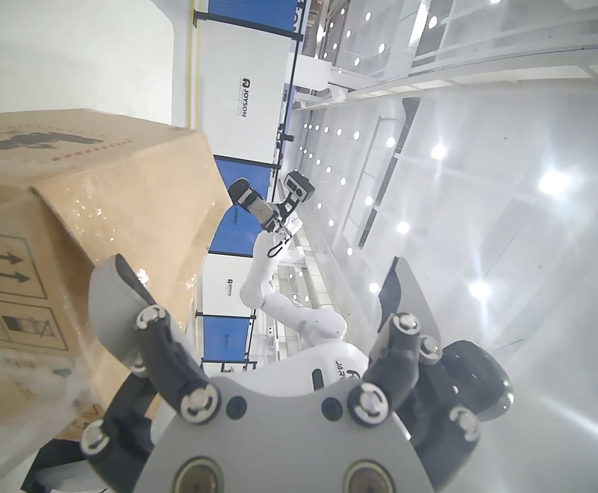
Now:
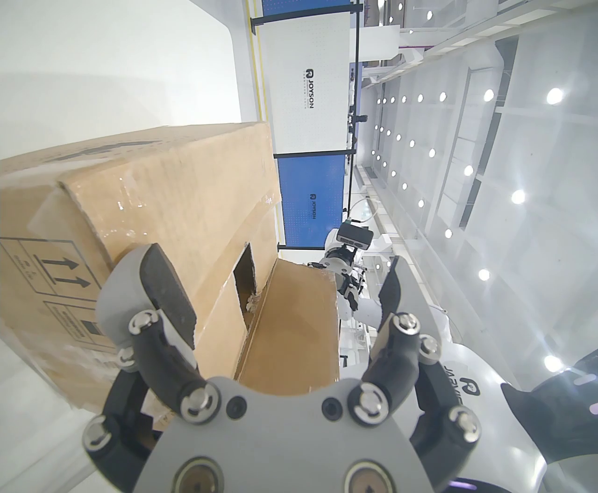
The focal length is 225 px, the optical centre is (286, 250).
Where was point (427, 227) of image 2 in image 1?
[334, 244]
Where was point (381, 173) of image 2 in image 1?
hidden
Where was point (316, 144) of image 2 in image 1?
[245, 152]
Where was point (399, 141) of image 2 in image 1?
[318, 165]
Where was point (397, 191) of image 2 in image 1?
[313, 209]
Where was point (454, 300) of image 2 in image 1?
[351, 308]
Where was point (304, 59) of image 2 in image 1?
[243, 68]
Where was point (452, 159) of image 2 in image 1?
[358, 189]
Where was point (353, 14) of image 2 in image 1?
[294, 40]
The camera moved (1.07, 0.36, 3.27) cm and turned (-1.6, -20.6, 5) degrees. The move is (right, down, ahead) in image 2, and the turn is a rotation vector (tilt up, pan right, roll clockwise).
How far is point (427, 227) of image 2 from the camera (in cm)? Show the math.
Same point in image 1: (334, 244)
Lens distortion: small
Corrected for the turn = (334, 244) rotated by (1.6, 20.6, -5) degrees = (429, 227)
Shift in x = 429 - 427 = 2 px, too small to triangulate
Depth ≈ 567.5 cm
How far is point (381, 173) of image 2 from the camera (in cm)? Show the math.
Same point in image 1: hidden, so can't triangulate
Depth ≈ 704.0 cm
